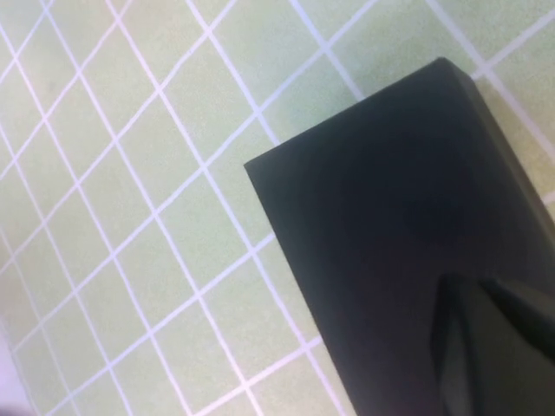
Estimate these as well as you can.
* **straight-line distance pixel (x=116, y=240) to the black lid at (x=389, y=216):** 17.5 cm
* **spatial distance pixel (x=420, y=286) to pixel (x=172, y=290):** 14.7 cm
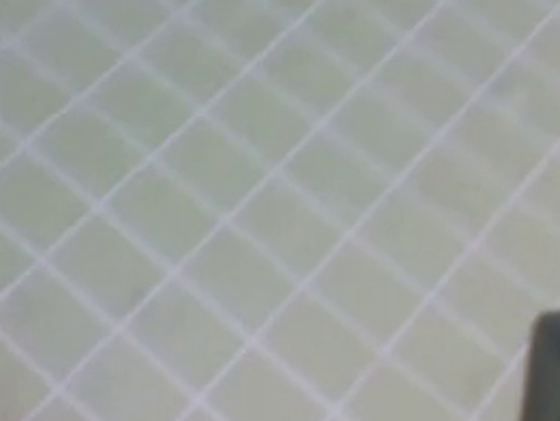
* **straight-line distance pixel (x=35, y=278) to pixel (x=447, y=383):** 19.7 cm
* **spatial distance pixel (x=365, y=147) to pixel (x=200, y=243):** 10.8 cm
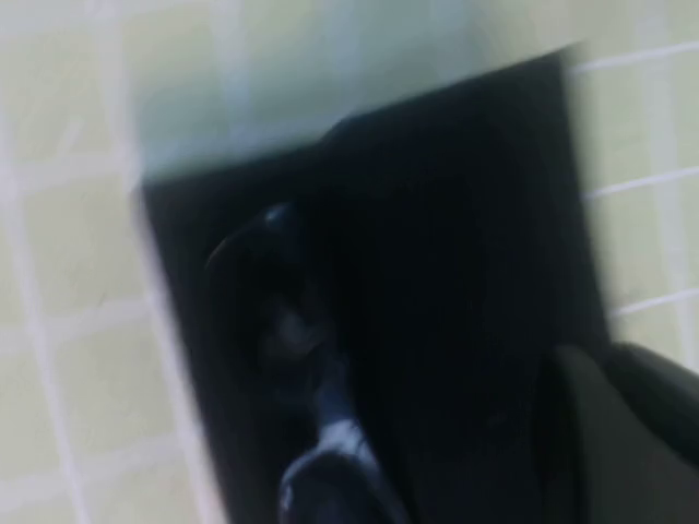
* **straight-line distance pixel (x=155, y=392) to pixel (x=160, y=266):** 4.4 cm
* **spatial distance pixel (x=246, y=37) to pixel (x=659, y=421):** 20.1 cm
